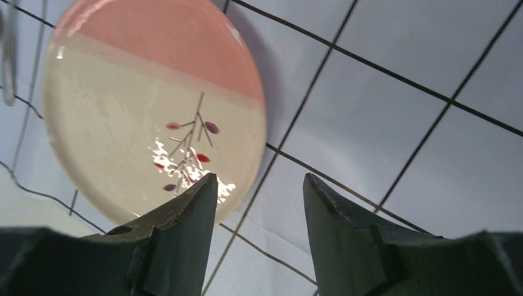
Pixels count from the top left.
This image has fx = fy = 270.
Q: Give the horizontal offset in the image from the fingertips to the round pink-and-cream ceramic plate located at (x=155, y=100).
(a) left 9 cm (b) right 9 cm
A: a
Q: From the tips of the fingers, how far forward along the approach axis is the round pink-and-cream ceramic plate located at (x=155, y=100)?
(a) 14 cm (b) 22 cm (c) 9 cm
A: c
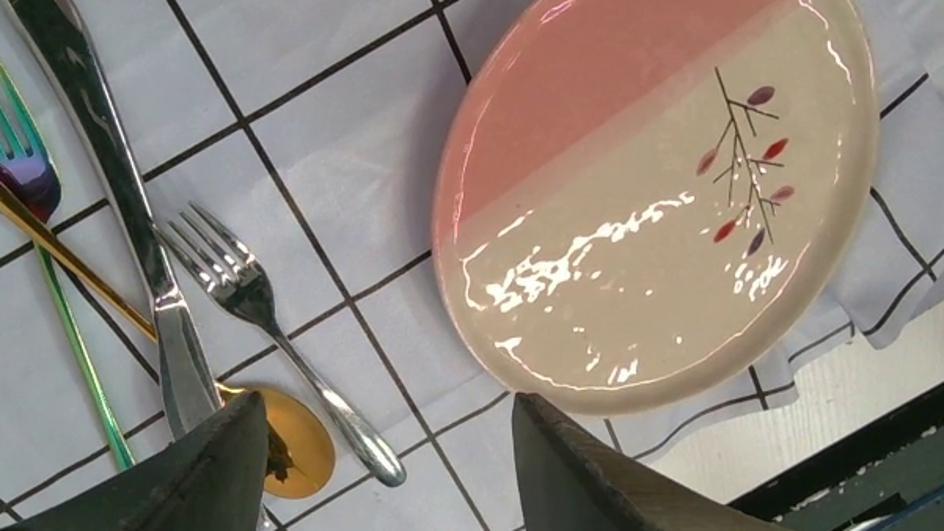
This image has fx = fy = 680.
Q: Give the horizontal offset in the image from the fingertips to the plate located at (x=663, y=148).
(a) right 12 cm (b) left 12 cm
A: a
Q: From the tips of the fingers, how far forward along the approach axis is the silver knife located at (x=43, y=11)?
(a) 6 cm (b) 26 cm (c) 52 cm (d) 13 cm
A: d
